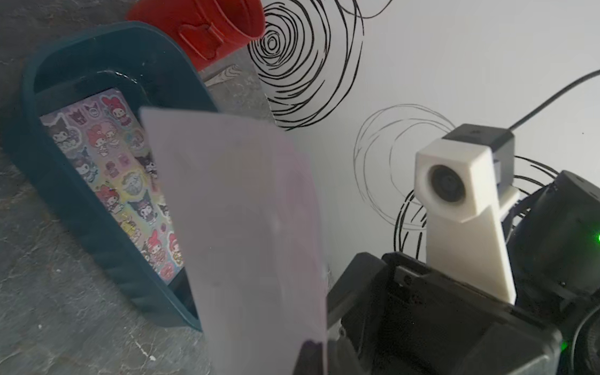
Is the distance from the camera to the spot at (138, 53) smaller than the distance from the camera to the spot at (559, 343)? -> No.
How far off is the spot at (544, 59) from whoever took this picture? [centimetres] Reply in plain English. -> It's roughly 46.3 cm from the lens.
Which one is farther, camera-wise: the spot at (221, 106) or the spot at (371, 343)? Reply in plain English. -> The more distant is the spot at (221, 106).
camera to the spot at (210, 45) distance pls
[centimetres] Reply in plain English. -> Close to 36.3 cm.
